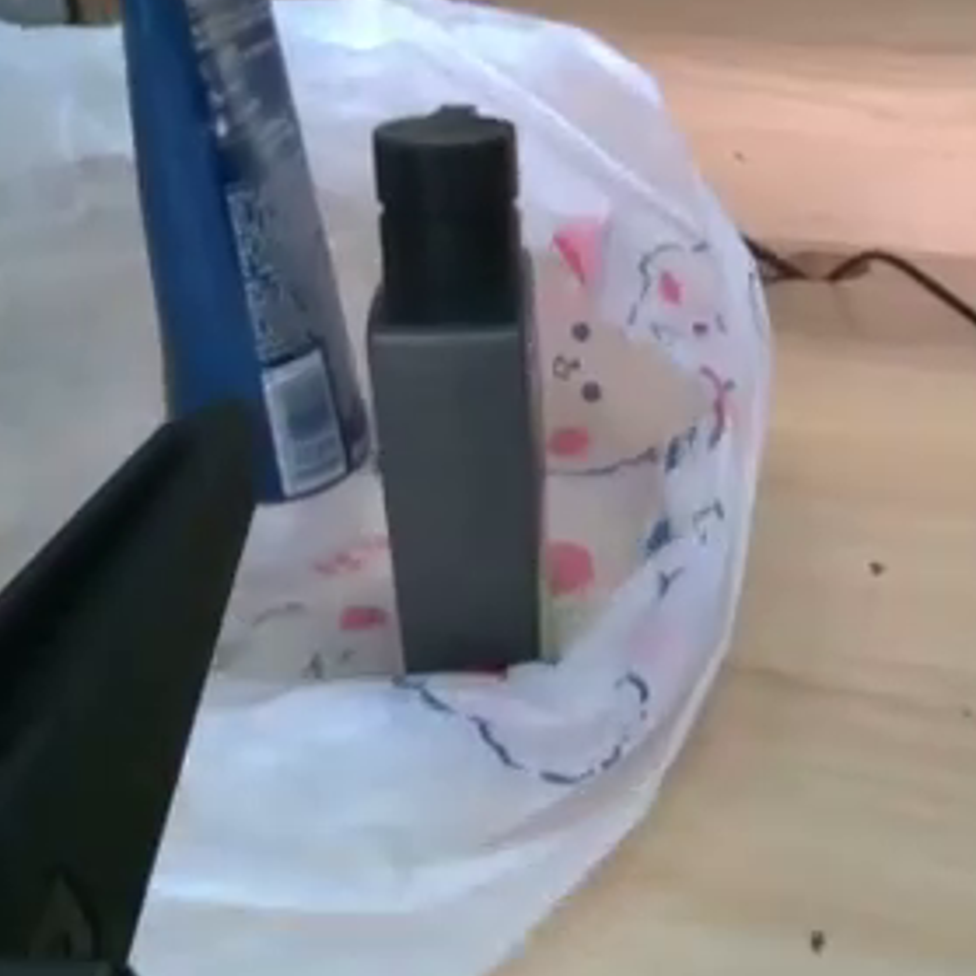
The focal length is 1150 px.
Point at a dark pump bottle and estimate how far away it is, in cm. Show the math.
Location: (446, 334)
Edges: (375, 395), (532, 384)
Apparent size = √((532 - 375)² + (395 - 384)²) = 157 px
Physical size ≈ 3.4 cm
Depth = focal length × physical size / apparent size = 1150 × 3.4 / 157 = 24.9 cm
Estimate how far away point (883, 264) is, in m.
0.582
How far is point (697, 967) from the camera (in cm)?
22.4
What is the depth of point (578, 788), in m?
0.235
